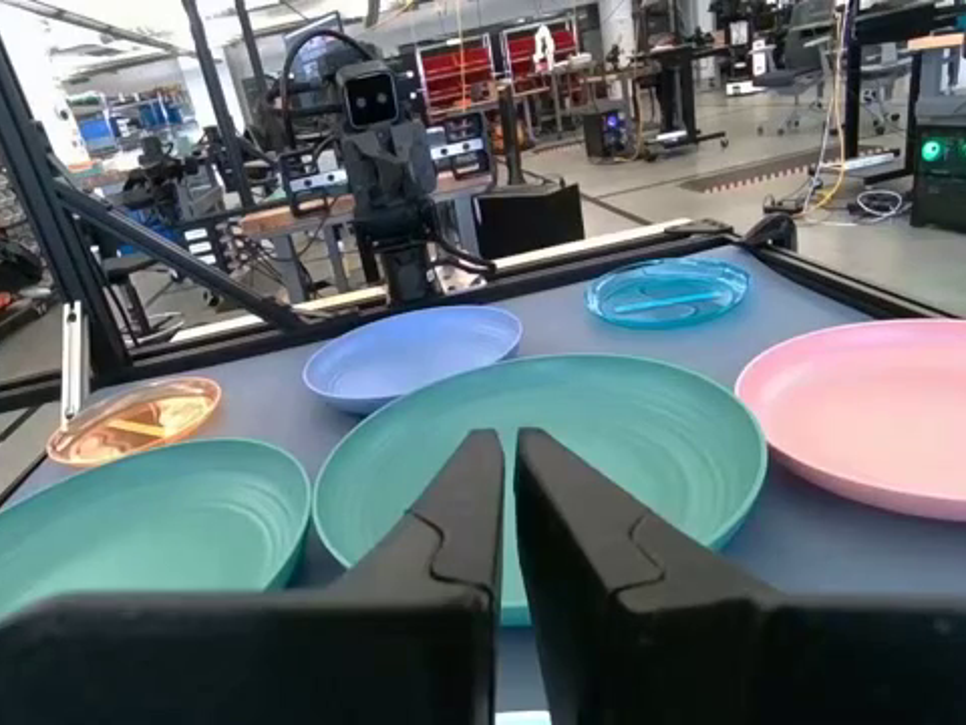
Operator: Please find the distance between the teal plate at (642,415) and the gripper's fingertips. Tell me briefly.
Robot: About 34.0cm from the teal plate at (642,415).
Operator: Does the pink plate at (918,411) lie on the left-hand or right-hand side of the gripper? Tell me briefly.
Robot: right
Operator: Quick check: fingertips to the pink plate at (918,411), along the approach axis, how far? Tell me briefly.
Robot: The pink plate at (918,411): 24.9cm.
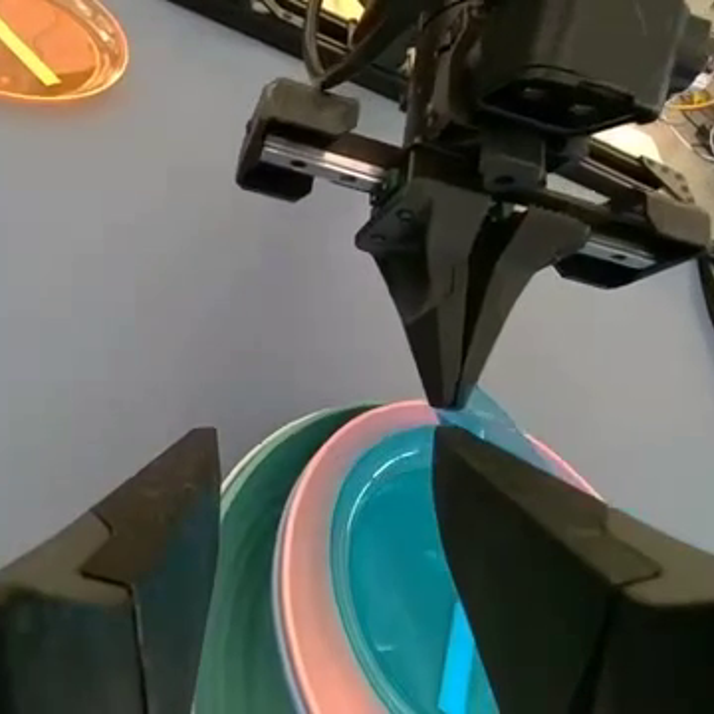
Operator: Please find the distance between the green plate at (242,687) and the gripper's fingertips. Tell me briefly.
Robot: About 15.6cm from the green plate.
